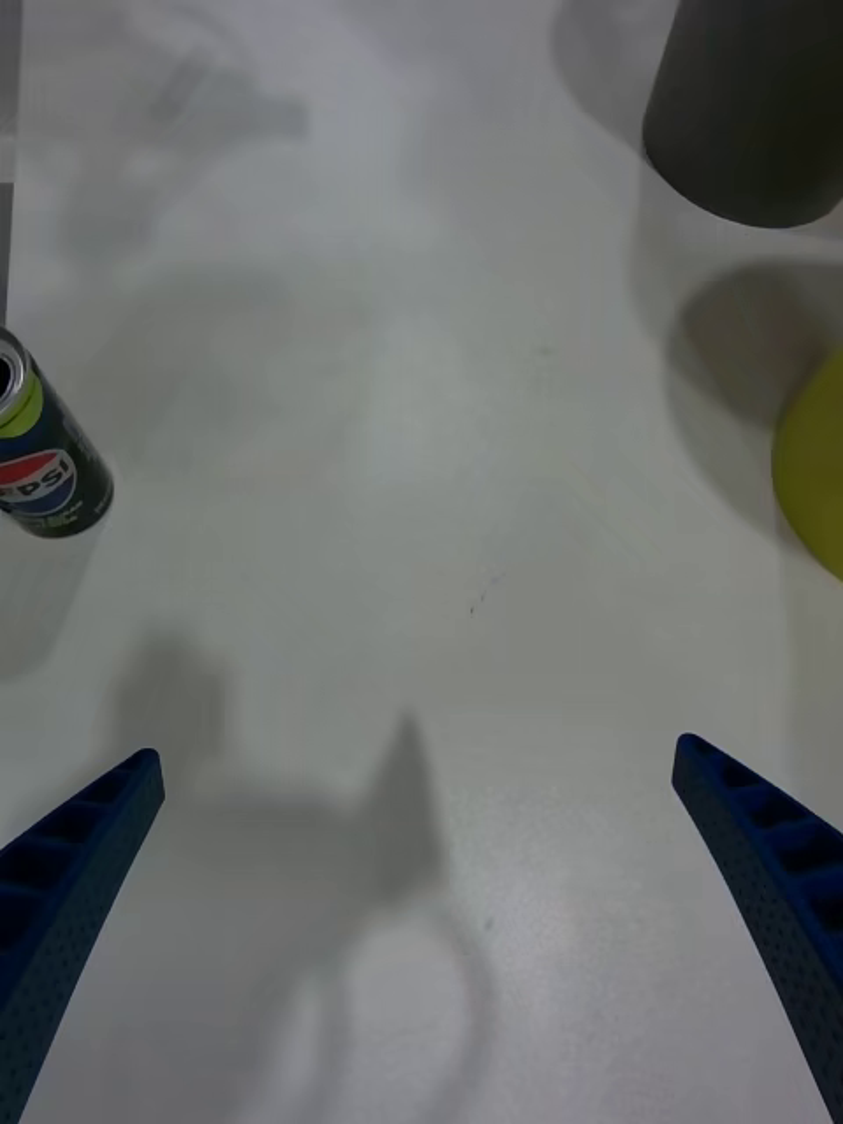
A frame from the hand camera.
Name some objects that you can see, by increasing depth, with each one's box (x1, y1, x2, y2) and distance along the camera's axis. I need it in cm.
pepsi can: [0, 328, 114, 537]; 29.8 cm
dark gray cup: [643, 0, 843, 227]; 41.0 cm

